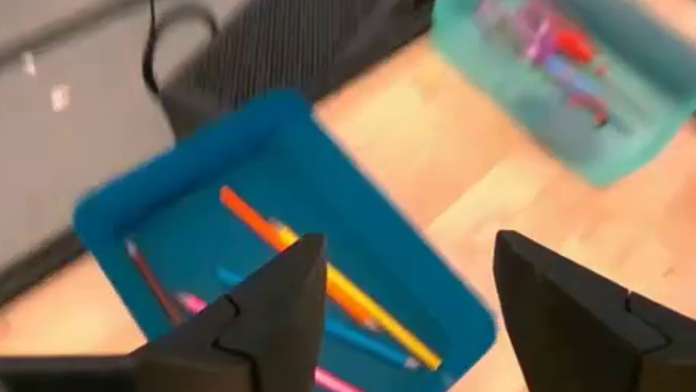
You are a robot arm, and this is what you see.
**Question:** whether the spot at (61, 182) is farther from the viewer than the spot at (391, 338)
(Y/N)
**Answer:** Y

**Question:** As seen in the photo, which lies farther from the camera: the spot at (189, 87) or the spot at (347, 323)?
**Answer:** spot at (189, 87)

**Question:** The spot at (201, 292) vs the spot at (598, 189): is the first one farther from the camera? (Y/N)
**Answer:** N

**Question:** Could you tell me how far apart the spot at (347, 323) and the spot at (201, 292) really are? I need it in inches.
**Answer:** 4.5

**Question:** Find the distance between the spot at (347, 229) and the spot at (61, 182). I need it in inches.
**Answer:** 46.1

